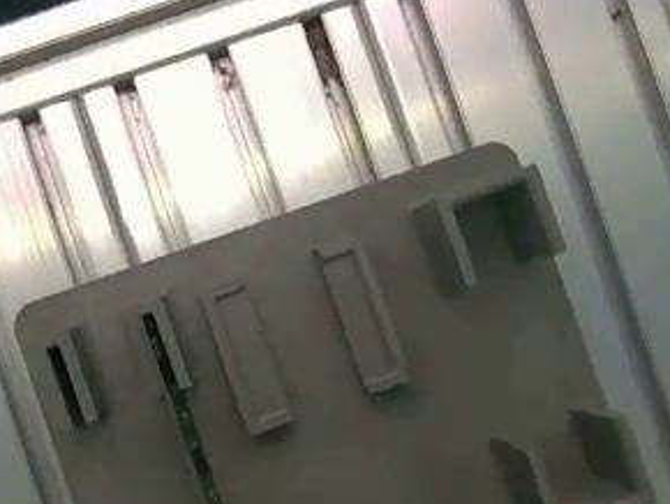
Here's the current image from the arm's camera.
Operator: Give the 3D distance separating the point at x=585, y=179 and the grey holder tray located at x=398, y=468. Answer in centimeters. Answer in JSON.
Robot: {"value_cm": 13.7}
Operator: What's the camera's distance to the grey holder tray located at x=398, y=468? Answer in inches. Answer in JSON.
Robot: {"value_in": 14.1}
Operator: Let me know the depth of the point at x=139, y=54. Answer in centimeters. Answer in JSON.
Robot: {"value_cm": 36.0}
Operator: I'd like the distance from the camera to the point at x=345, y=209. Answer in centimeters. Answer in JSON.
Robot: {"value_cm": 36.0}
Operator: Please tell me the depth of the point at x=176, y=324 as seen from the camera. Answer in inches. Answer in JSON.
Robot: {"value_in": 13.7}
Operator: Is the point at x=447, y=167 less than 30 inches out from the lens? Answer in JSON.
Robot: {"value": true}
